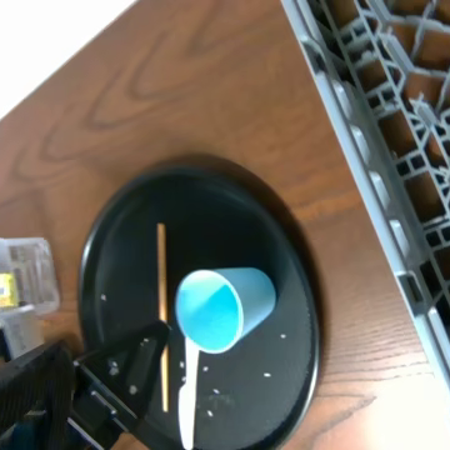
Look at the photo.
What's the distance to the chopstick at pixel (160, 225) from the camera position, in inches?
Roughly 20.0 inches.
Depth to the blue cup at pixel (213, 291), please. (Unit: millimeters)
It's about 403 millimeters away.
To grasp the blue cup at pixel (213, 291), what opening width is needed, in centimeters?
Approximately 9.5 centimeters.
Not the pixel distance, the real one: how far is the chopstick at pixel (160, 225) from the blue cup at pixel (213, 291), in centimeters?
~14.9 centimeters
